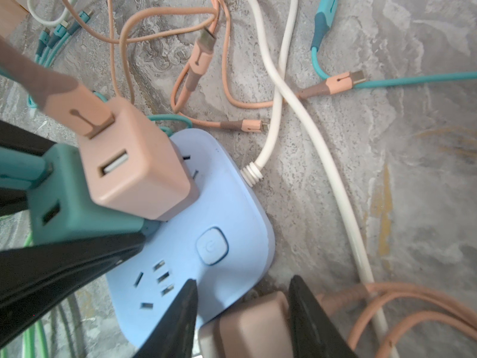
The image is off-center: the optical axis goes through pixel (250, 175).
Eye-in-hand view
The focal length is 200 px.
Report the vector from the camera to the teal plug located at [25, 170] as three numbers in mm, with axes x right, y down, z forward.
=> (-80, -1, 75)
